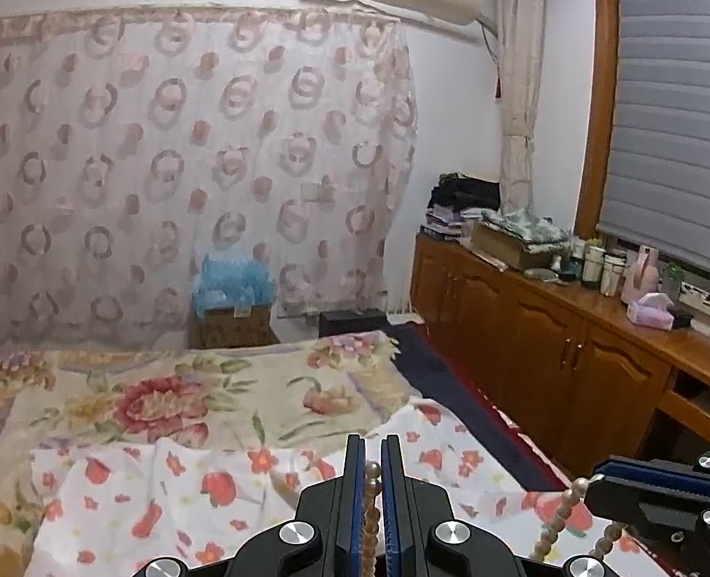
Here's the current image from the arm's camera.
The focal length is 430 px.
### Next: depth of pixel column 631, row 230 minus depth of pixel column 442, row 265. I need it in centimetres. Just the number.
-55

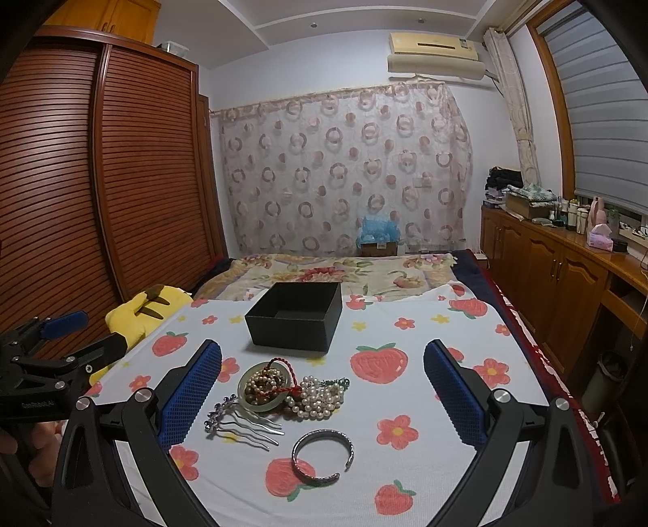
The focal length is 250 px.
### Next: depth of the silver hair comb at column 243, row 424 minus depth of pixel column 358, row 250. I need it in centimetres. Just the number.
-202

